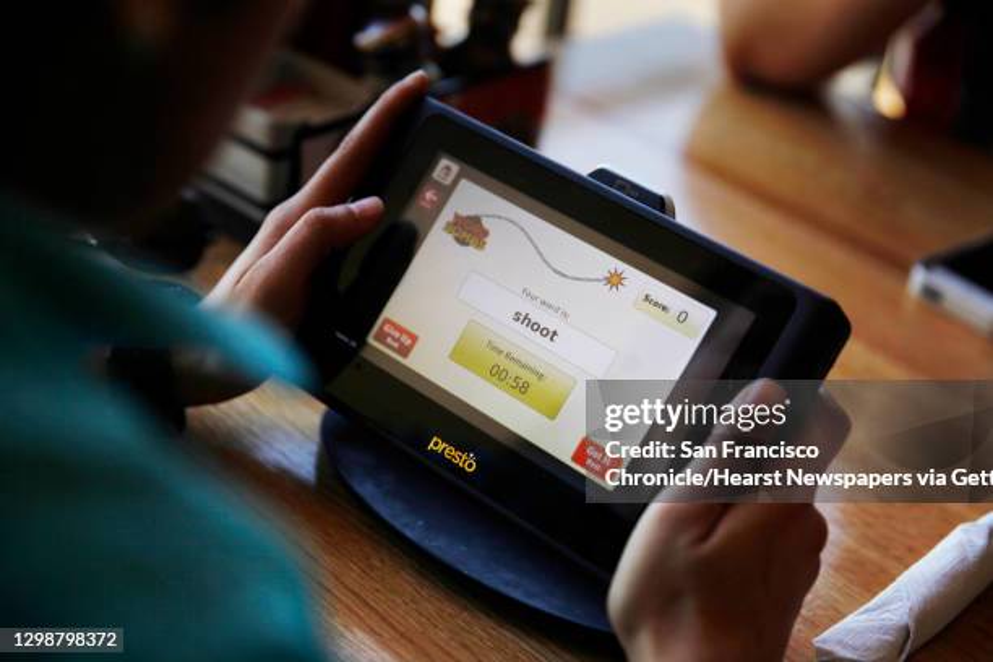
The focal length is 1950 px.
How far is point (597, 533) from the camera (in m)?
0.740
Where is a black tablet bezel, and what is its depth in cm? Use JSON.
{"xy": [633, 232], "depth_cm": 75.2}
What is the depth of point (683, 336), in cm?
73.7
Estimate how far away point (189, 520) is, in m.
0.557
